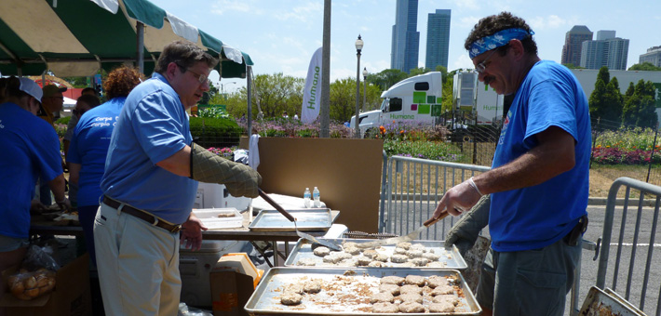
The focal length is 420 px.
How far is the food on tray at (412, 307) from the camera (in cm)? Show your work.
Edge pixels: (398, 307), (424, 307)
Physical span ≈ 10.4 cm
Span in pixels = 424 − 398 = 26 px
Depth = focal length × physical span / span in pixels = 420 × 10.4 / 26 = 168.0 cm
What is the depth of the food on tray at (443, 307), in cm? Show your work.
Edge pixels: (428, 307), (454, 307)
Physical span ≈ 10.6 cm
Span in pixels = 454 − 428 = 26 px
Depth = focal length × physical span / span in pixels = 420 × 10.6 / 26 = 171.2 cm
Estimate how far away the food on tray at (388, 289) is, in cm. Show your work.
Edge pixels: (379, 286), (399, 291)
Physical span ≈ 9.5 cm
Span in pixels = √((399 − 379)² + (291 − 286)²) = 21 px
Depth = focal length × physical span / span in pixels = 420 × 9.5 / 21 = 190.0 cm
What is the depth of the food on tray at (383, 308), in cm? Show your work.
Edge pixels: (371, 307), (399, 307)
Physical span ≈ 11.1 cm
Span in pixels = 399 − 371 = 28 px
Depth = focal length × physical span / span in pixels = 420 × 11.1 / 28 = 166.5 cm
